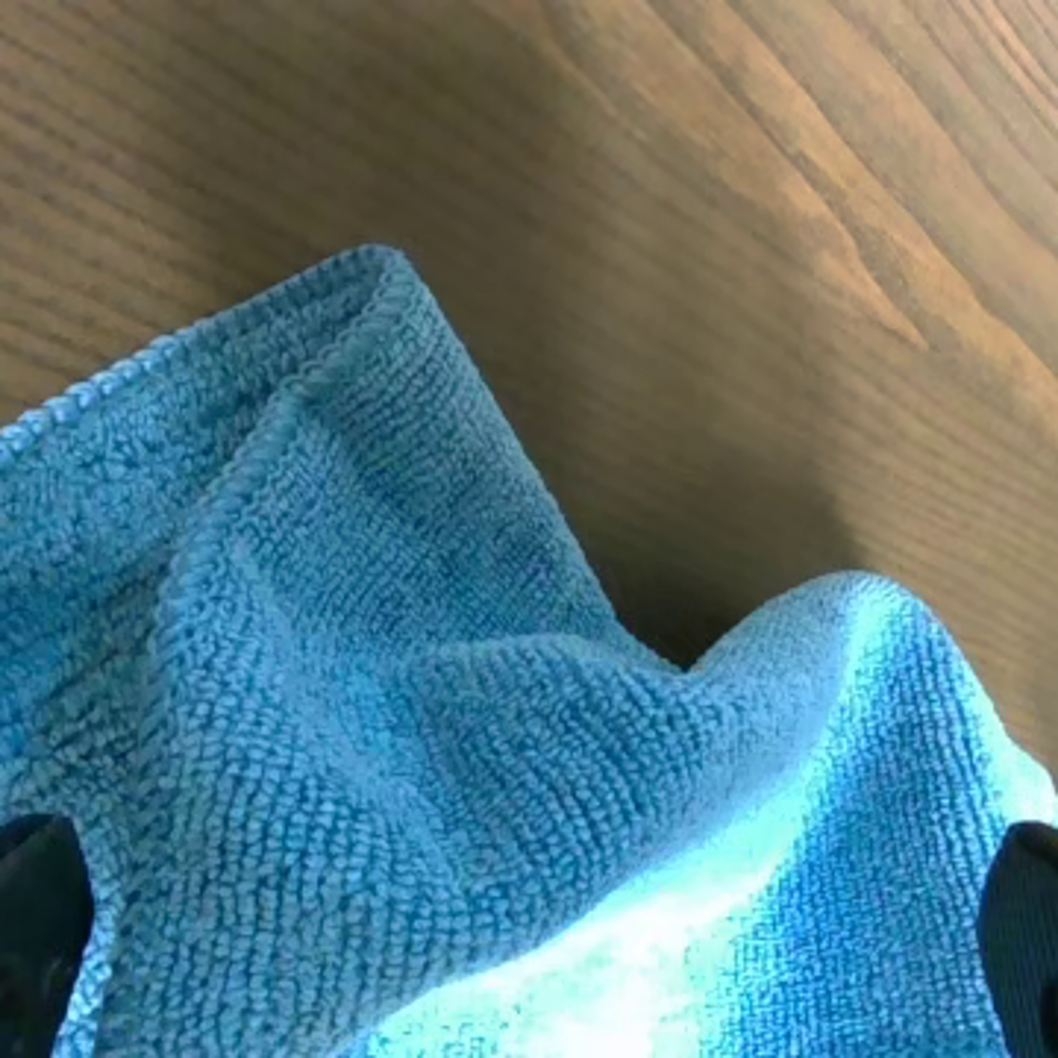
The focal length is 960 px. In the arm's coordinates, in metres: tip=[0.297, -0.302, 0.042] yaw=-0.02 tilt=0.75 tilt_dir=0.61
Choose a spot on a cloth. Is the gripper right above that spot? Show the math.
Cloth: pixel (227, 630)
Going straight down, the gripper lands at: (408, 809)
Error right in the picture: about -0.016 m
Error up in the picture: about 0.021 m
Picture right, in the arm's axes = (cos(yaw), sin(yaw)) = (cos(-0.02), sin(-0.02)) = (1.000, -0.020)
Picture up, in the arm's axes = (-sin(yaw), cos(yaw)) = (0.020, 1.000)
Move = error right * picture right + error up * picture up = -0.016 * (1.000, -0.020) + 0.021 * (0.020, 1.000) = (-0.016, 0.021) m
Target = tip + move = (0.297, -0.302) + (-0.016, 0.021) = (0.281, -0.281) m
Distance to move = sqrt((-0.016)^2 + 0.021^2) = 0.026 m
Lined up (within 0.02 m)? 0.026 >= 0.02, so no
